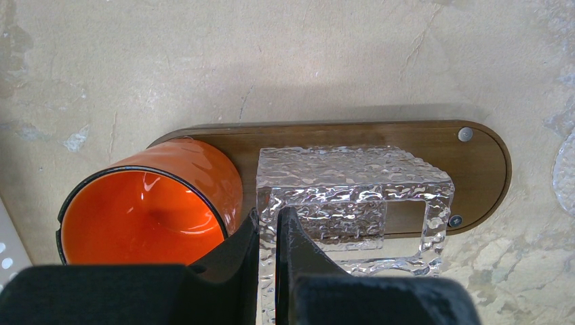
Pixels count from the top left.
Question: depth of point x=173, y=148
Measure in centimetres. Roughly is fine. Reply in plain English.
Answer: Point x=173, y=148 sits 18cm from the camera.

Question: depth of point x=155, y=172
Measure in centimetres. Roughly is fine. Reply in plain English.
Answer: Point x=155, y=172 sits 14cm from the camera.

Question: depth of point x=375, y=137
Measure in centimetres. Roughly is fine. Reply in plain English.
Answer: Point x=375, y=137 sits 23cm from the camera.

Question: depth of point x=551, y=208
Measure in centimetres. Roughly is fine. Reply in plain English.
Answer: Point x=551, y=208 sits 28cm from the camera.

